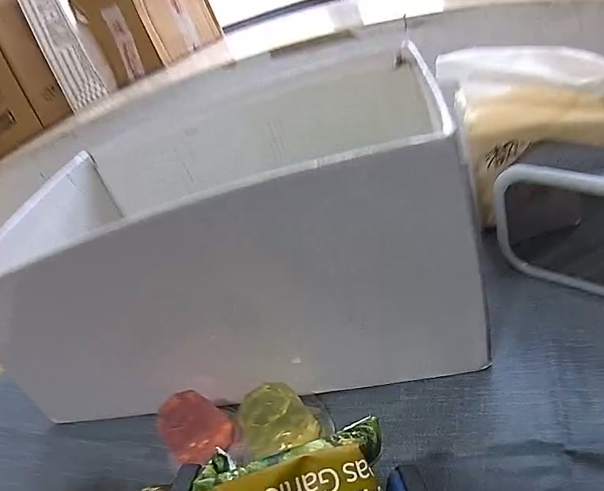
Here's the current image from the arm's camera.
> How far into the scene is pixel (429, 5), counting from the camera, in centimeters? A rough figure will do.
46 centimeters
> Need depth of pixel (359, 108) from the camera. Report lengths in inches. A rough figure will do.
14 inches
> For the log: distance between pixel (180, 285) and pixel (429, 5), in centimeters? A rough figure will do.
42 centimeters
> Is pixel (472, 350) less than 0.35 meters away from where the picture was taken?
Yes
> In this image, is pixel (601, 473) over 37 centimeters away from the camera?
No
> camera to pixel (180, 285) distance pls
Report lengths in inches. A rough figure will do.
8 inches
